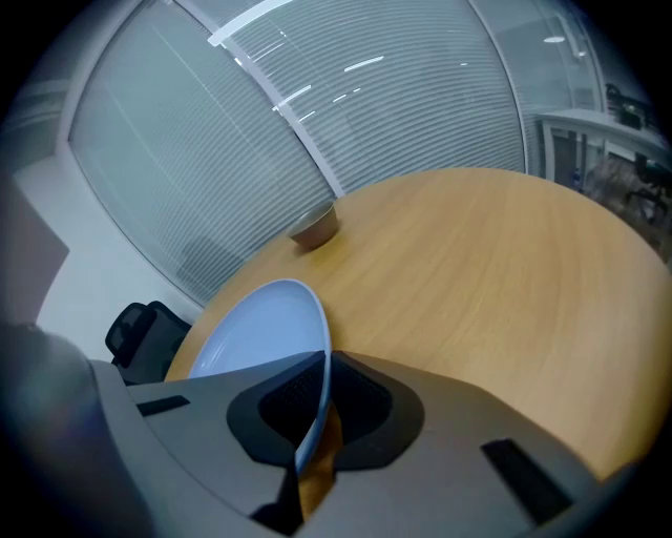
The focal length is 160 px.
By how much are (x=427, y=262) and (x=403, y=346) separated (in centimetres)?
8.2

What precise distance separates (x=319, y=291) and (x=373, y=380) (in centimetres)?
14.4

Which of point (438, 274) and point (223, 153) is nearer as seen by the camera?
point (438, 274)

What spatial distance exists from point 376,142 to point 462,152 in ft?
1.235

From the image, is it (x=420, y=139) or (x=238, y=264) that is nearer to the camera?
(x=420, y=139)

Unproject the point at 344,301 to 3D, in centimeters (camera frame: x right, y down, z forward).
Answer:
(1.1, 3.2, 16.7)

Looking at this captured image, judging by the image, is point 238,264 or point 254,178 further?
point 238,264

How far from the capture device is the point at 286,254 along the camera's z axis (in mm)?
392

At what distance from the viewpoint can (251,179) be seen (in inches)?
19.62

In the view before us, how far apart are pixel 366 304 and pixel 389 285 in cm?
2.8

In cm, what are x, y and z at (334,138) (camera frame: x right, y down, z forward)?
(-0.1, -44.2, 43.6)

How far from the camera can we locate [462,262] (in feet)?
0.380

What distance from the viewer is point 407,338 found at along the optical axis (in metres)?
0.104

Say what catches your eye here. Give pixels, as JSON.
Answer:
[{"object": "plate", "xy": [264, 331]}]

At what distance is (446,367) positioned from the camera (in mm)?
76

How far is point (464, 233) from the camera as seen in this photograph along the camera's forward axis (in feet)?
0.434

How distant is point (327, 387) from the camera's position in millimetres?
97

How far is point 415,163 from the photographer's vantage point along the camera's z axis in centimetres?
48.7
